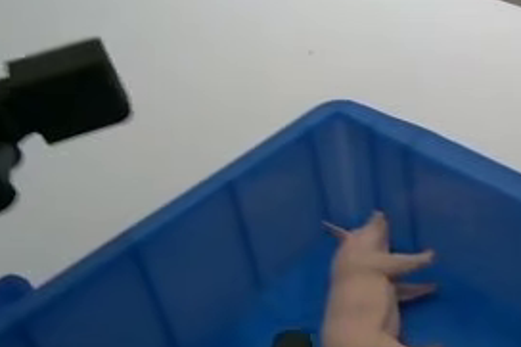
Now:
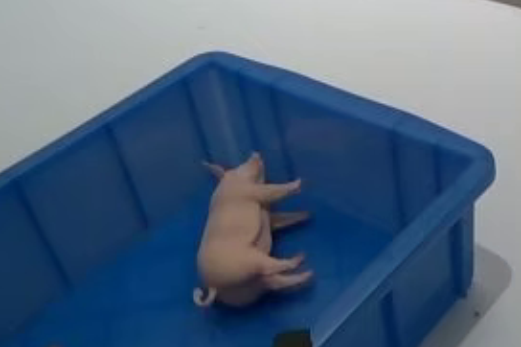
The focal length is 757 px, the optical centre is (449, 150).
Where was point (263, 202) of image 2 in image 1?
[390, 275]
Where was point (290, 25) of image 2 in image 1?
[402, 56]
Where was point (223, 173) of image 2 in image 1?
[345, 235]
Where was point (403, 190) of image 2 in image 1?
out of view
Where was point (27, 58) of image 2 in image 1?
[131, 76]
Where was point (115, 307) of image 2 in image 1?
out of view
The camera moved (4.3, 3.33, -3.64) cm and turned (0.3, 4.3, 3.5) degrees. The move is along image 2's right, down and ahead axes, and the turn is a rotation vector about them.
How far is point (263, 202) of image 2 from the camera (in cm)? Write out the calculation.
Match in image 1: (390, 275)
Lens distortion: small
Without the rotation = (390, 275) rotated by (-0.3, -4.3, -3.5) degrees = (340, 285)
Shift in y = 285 - 202 = 83 px
Pixels from centre = 285 - 150 = 135 px
Depth = (focal length * move down - pixels from centre * move ahead) / shift = (757 * 3.33 - 135 * (-3.64)) / 83 = (2520.81 - (-491.4)) / 83 = 3012.21 / 83 = 36.3 cm
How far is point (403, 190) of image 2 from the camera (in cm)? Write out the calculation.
Match in image 1: out of view, so can't triangulate
Estimated depth ~ 35.5 cm
